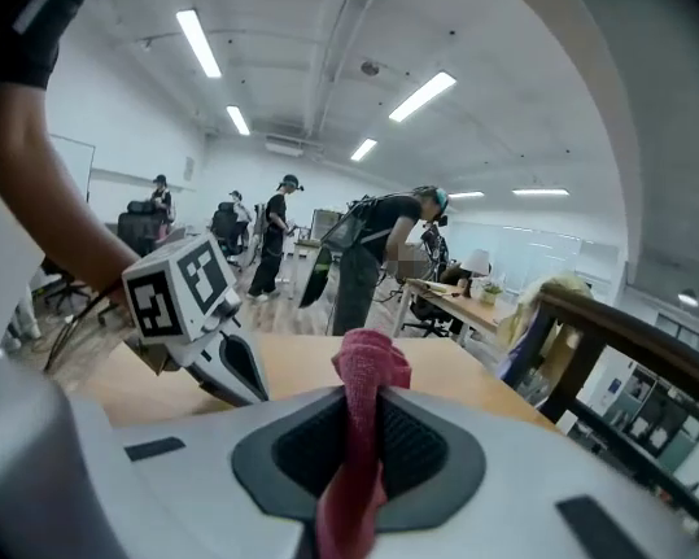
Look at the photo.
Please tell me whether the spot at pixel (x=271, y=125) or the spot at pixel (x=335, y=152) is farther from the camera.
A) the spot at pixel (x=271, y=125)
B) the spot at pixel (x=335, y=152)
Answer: B
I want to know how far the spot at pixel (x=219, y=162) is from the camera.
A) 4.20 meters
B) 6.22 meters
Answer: A
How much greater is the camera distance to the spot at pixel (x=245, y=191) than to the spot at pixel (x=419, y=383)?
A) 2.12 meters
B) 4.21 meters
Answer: B
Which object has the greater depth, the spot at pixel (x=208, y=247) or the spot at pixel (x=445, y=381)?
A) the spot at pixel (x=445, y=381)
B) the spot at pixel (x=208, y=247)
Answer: A
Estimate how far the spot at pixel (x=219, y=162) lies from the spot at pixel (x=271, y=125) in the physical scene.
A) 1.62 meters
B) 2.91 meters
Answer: A
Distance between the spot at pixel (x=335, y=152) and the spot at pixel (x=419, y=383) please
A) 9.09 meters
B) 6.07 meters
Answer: B
